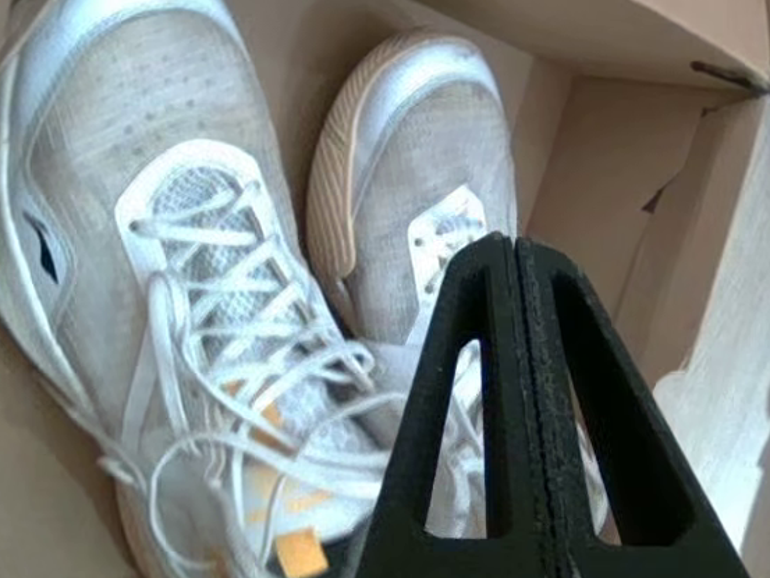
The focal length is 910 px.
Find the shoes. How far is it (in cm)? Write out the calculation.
Pixel: (155, 212)
Edge pixels: (42, 377), (307, 266)
Size in pixels = √((307 - 42)² + (377 - 266)²) = 287 px
Actual size ≈ 9.6 cm
Distance = focal length · actual size / size in pixels = 910 · 9.6 / 287 = 30.4 cm
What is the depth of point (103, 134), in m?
0.273
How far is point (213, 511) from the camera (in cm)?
30.4
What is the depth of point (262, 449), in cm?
30.0
